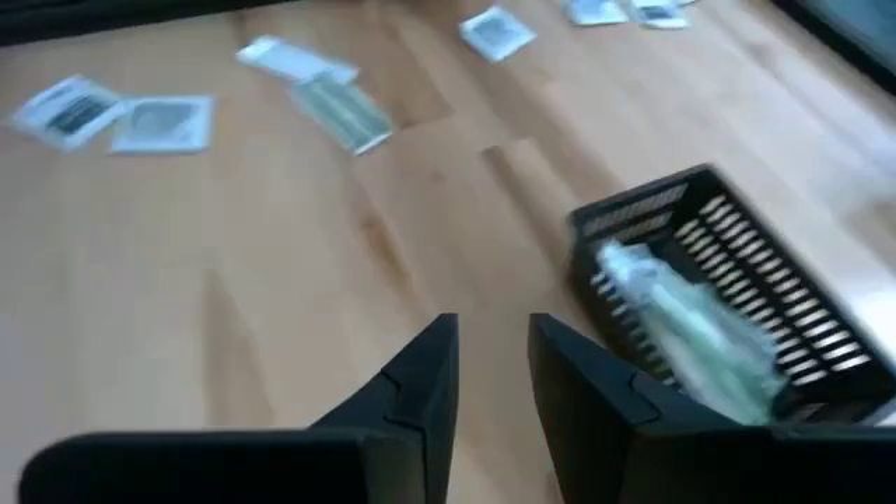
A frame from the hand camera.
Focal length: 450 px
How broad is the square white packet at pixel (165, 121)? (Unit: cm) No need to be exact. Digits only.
6
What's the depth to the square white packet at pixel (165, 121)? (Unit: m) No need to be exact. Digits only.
0.31
